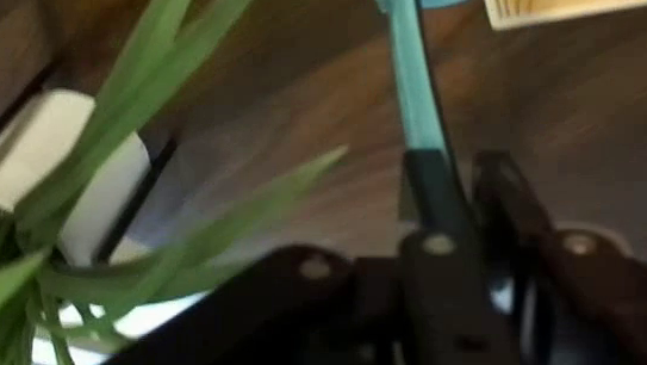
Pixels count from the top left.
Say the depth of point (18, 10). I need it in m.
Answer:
0.559 meters
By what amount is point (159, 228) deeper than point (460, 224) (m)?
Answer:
0.538 meters
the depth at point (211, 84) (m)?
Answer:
0.562 meters
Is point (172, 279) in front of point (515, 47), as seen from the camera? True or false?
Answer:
true
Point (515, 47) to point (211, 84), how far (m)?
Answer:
0.195 meters
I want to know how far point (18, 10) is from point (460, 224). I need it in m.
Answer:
0.490 meters
